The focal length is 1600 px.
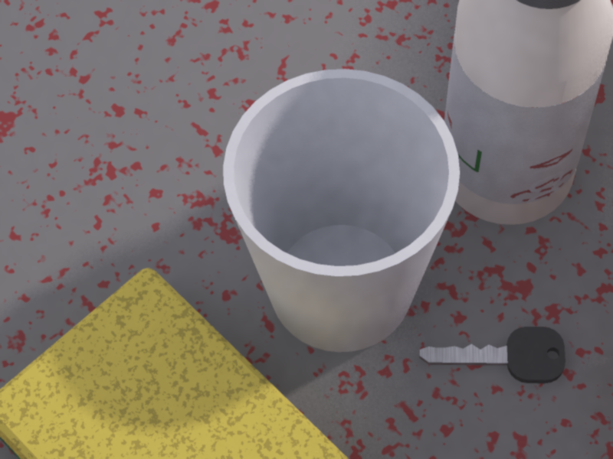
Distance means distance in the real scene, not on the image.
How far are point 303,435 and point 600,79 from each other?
0.138 metres

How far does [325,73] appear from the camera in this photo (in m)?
0.467

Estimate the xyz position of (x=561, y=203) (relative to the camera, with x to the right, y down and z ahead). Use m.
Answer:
(0.086, -0.009, 0.536)

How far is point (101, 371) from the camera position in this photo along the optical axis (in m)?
0.484

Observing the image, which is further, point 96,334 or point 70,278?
point 70,278

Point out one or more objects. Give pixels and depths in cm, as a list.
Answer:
- key [515,355]: 50.8 cm

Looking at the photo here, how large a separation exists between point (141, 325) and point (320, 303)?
6.1cm

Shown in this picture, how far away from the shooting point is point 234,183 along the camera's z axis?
0.452m

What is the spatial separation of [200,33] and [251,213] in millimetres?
114

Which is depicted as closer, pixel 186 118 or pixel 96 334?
pixel 96 334

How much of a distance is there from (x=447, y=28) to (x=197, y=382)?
0.168 meters

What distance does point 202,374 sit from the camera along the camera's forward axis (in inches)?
19.00

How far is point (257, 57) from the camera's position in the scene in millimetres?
564

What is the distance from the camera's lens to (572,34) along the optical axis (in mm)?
444

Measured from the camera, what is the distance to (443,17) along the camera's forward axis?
22.46 inches

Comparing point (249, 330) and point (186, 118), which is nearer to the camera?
point (249, 330)

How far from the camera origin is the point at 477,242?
1.739 feet

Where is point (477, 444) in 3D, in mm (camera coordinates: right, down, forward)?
(54, 67, 499)
